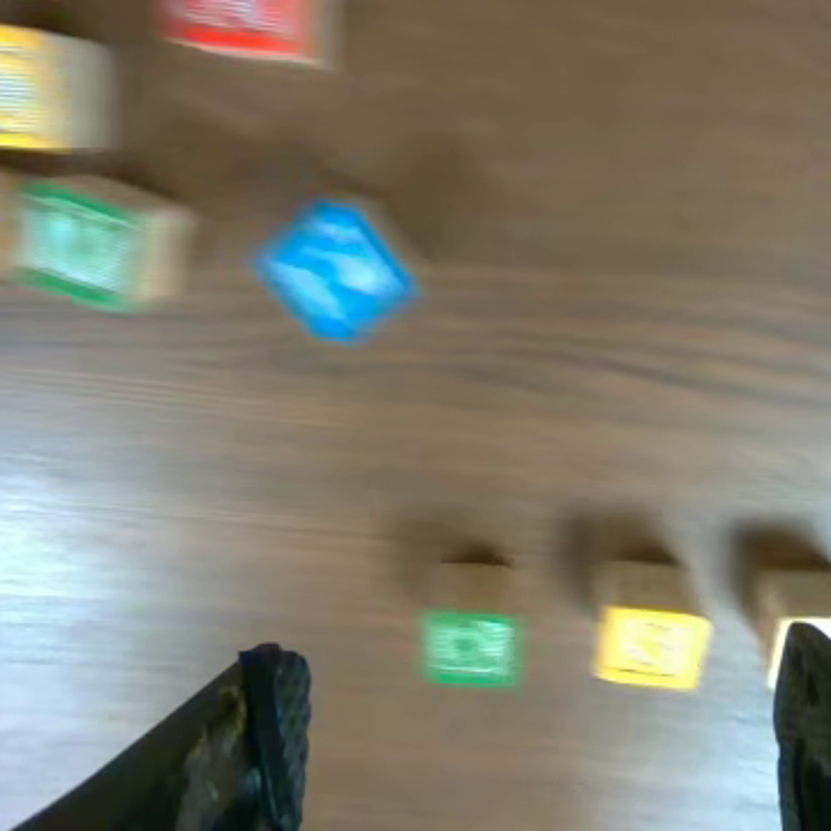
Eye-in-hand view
**Question:** If the hand keeps moving straight where it points, how far until the fingertips are level with the different yellow cube at (10, 81)? (Unit: millimetres)
**Answer:** 150

**Question:** How much do the fingers need to go left or right to get in line with the different yellow cube at (10, 81)? (Unit: millimetres) Positive means left.
**Answer:** 137

**Question:** Would the jaws have to travel up or down in the wrist-cam image to be aimed directly at the different yellow cube at (10, 81)?
**Answer:** up

